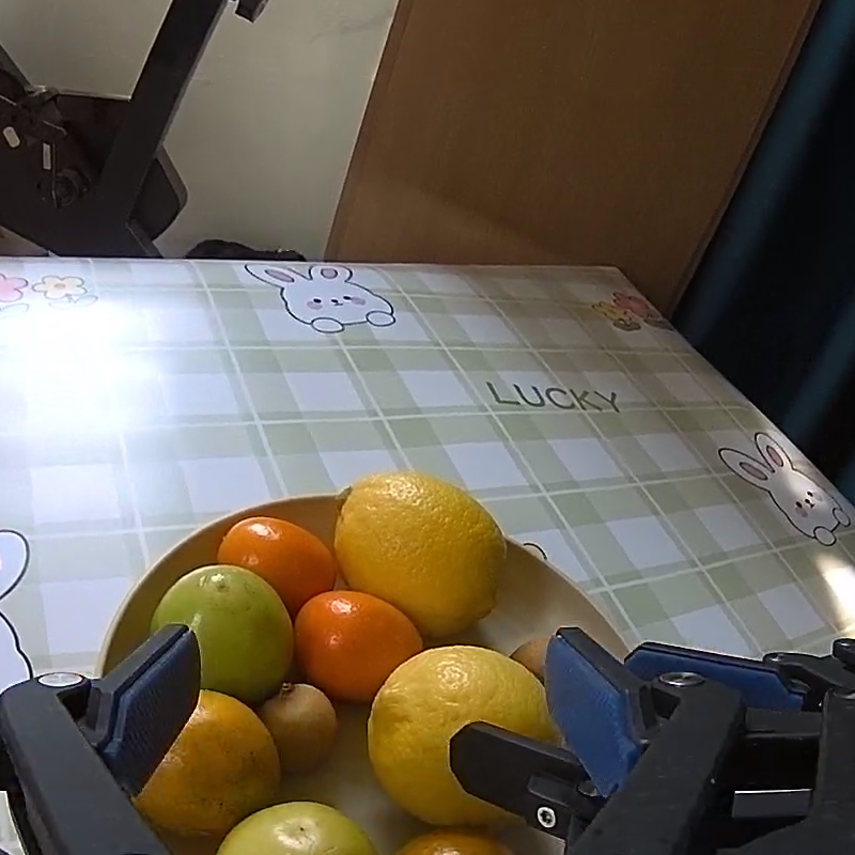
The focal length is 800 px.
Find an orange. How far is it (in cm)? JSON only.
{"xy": [280, 553], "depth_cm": 27.0}
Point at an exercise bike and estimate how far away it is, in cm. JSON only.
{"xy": [73, 172], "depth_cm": 97.4}
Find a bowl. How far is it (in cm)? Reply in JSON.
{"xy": [542, 601], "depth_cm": 30.5}
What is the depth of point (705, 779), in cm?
7.3
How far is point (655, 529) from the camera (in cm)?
38.9
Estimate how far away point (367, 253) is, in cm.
69.3
